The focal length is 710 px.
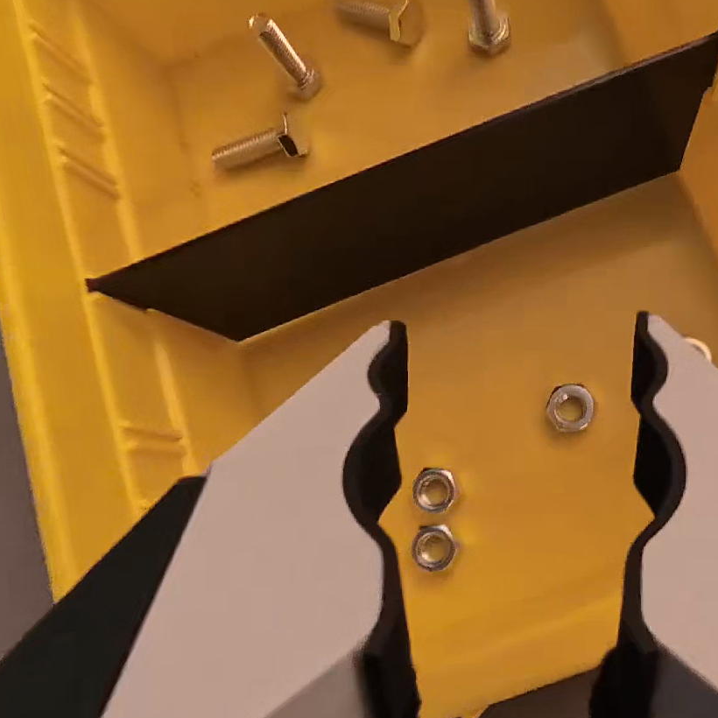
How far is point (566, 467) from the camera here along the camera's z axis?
0.240m

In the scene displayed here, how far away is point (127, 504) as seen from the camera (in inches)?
8.16

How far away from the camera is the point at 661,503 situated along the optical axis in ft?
0.311

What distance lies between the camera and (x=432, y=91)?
0.962 feet

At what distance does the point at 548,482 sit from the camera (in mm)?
241

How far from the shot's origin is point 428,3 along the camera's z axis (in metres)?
0.303

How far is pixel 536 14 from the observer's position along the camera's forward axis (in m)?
0.286
